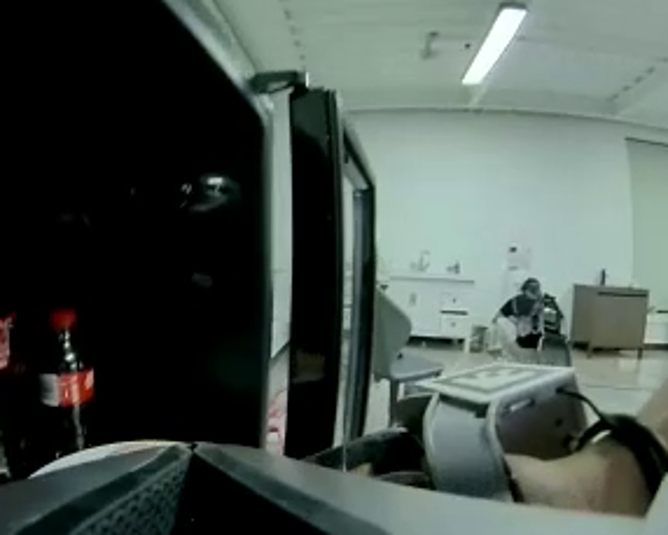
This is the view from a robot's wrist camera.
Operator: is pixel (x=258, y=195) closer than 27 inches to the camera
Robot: Yes.
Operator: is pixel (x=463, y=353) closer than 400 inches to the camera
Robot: Yes.
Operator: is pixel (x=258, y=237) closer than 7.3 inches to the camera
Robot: No.
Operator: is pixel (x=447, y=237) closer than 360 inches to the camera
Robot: Yes.
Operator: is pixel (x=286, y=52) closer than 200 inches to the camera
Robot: Yes.
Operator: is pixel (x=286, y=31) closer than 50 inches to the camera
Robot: No.
